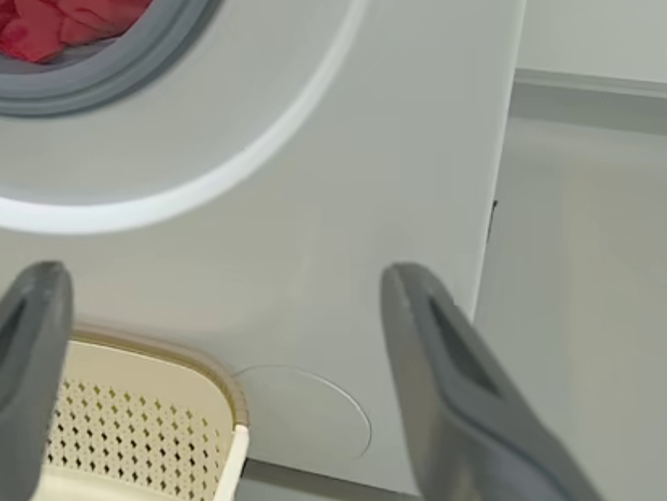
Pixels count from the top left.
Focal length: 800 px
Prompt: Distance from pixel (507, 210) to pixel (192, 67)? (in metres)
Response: 0.587m

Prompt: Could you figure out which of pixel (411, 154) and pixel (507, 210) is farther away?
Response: Pixel (507, 210)

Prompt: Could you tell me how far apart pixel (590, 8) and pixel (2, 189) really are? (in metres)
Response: 0.752m

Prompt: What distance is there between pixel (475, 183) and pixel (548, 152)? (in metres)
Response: 0.682m

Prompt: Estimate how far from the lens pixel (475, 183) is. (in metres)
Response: 0.432m

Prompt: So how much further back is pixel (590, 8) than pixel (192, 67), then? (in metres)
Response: 0.555m

